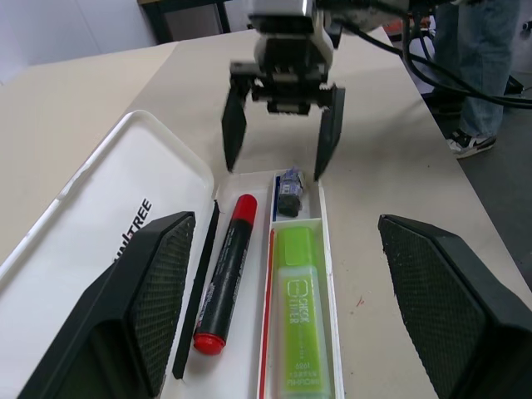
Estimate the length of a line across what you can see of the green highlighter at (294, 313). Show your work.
Real size ≈ 2.6 cm
Edge pixels: (278, 314), (320, 312)
Size in pixels = √((320 - 278)² + (314 - 312)²) = 42 px
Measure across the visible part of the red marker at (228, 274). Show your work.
Real size ≈ 1.8 cm
Edge pixels: (215, 271), (241, 277)
Size in pixels = √((241 - 215)² + (277 - 271)²) = 27 px
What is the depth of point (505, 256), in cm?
21.4
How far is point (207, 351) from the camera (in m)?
0.194
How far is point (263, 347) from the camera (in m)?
0.195
